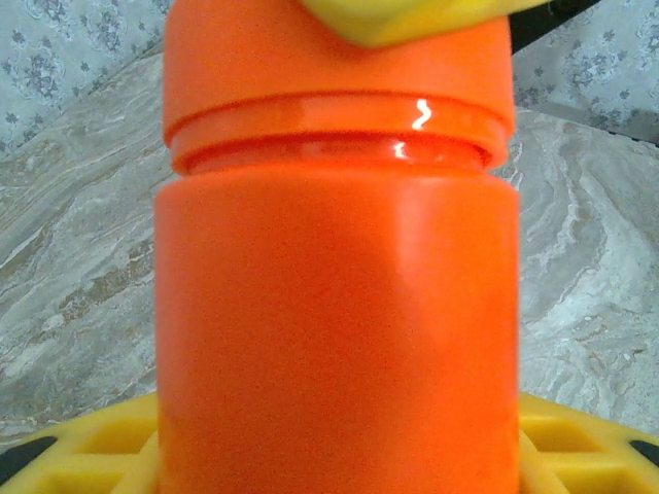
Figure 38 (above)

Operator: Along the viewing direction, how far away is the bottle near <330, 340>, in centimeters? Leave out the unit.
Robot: 4.6
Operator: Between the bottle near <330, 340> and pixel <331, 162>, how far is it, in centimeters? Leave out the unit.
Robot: 2.0
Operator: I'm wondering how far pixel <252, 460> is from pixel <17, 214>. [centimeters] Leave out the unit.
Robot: 46.7
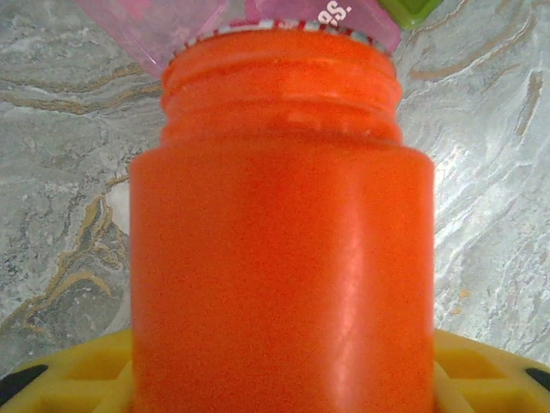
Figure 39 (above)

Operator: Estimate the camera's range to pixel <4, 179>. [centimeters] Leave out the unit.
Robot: 10.6
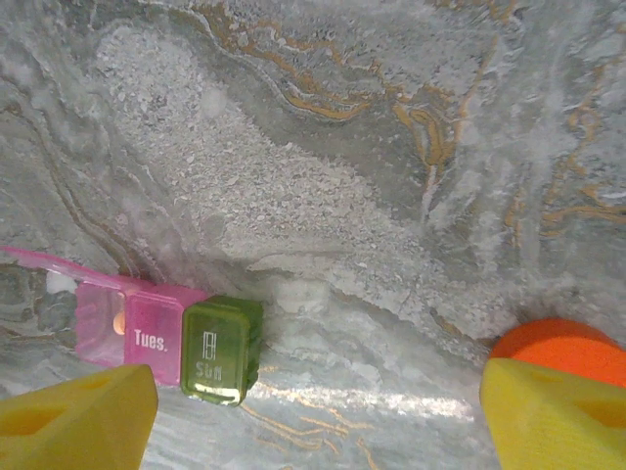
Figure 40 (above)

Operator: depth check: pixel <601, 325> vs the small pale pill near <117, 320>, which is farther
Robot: small pale pill near <117, 320>
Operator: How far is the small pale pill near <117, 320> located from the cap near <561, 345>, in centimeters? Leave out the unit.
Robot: 18.2
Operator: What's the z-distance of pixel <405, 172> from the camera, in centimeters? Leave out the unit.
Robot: 15.0
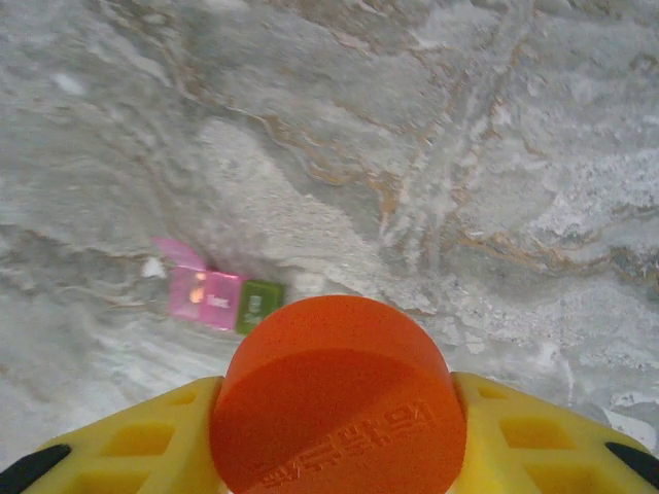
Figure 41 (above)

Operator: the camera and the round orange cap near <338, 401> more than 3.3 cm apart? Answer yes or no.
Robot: Yes
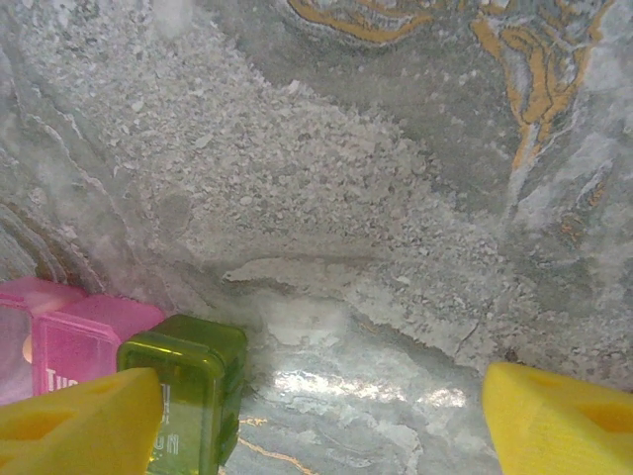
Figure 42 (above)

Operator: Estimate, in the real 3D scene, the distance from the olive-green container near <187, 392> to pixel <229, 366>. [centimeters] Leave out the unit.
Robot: 1.2
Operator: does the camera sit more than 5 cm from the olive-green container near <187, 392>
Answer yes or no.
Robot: Yes
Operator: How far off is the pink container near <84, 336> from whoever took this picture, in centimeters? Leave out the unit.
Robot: 10.3
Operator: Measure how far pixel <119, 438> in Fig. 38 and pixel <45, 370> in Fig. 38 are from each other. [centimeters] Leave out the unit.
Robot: 31.7
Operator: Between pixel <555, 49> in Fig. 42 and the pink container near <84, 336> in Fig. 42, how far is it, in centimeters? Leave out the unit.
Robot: 13.6
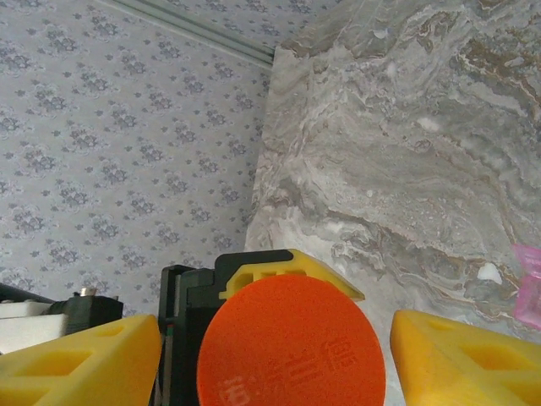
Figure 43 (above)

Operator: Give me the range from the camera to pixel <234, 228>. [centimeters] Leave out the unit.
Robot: 81.5
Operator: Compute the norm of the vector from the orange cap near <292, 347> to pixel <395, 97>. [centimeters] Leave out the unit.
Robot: 43.0
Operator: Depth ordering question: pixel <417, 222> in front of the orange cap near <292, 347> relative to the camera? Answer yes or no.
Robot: No
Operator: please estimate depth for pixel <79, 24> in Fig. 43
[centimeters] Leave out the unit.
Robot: 63.8
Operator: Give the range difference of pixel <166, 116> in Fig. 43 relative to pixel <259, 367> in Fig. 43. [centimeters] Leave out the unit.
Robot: 64.4
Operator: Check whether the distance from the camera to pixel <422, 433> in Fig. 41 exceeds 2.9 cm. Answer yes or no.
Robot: Yes
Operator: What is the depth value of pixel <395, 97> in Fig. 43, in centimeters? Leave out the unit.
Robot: 43.9
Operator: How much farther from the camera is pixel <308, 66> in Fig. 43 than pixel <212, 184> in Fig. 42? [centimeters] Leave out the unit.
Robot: 52.7
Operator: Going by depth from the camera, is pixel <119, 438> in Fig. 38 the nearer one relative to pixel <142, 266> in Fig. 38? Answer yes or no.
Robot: Yes
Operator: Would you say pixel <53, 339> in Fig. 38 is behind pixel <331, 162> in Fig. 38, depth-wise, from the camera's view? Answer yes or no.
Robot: Yes
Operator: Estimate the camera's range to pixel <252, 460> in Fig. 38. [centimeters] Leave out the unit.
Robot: 4.8
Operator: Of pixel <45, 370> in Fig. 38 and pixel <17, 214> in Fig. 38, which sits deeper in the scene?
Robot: pixel <17, 214> in Fig. 38
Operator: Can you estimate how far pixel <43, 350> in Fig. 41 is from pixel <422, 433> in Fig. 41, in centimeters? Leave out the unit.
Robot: 40.6
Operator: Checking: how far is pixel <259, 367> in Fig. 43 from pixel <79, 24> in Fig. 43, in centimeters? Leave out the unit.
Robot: 77.4
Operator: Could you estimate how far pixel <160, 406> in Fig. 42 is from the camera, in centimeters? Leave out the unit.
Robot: 9.4
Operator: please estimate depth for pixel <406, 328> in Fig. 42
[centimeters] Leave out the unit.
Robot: 10.5
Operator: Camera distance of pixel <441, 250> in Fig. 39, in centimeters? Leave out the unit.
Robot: 13.0
